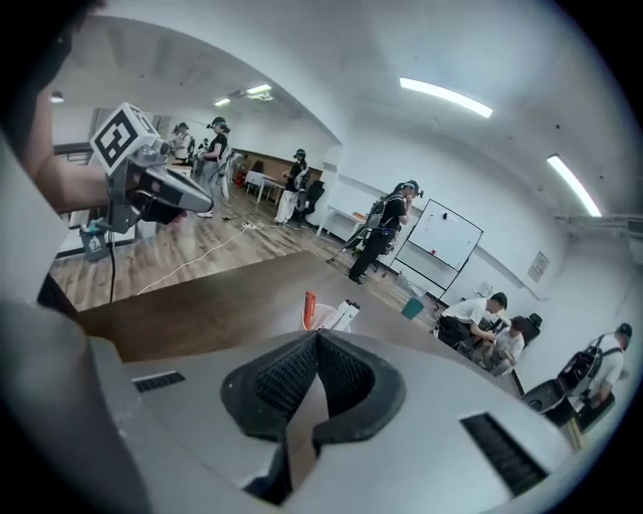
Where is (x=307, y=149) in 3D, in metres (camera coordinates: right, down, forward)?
(-0.291, -2.774, 3.496)

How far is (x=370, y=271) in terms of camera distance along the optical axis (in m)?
2.77

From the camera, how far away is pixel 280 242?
93.30 inches

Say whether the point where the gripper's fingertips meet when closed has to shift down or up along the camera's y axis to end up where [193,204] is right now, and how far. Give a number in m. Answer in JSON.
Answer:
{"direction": "up", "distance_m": 0.124}

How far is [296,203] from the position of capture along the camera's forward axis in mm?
3160

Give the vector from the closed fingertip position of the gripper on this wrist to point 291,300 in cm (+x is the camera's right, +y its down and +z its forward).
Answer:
(-6.5, 6.7, 28.1)

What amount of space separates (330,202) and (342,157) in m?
1.07

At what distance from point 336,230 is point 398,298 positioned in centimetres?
211.4

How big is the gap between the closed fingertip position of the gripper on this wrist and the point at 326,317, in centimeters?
18.8

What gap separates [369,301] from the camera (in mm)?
522

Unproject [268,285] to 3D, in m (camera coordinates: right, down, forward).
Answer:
(-0.138, 0.084, 0.400)

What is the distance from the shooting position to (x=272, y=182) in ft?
12.74

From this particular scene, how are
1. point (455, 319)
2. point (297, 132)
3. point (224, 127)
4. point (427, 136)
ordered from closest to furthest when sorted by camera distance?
point (455, 319) → point (224, 127) → point (427, 136) → point (297, 132)

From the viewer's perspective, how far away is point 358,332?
0.37 m

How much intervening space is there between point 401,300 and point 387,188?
2161 millimetres

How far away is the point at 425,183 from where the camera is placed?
2.37 metres

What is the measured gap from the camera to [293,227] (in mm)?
3245

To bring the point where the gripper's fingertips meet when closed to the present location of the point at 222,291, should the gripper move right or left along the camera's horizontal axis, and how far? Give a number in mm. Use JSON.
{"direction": "left", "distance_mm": 219}

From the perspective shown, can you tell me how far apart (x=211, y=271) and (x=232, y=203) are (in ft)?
8.09

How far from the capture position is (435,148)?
211.4cm

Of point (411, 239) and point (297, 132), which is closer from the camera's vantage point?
point (411, 239)

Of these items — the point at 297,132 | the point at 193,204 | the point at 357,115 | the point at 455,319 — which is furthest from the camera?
the point at 297,132

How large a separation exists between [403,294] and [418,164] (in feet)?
8.18

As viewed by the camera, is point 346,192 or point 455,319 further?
point 346,192

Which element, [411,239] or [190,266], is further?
[411,239]

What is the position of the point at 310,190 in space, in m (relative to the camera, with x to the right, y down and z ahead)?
(-0.189, -1.505, 3.359)

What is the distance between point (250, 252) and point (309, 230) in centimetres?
187.8
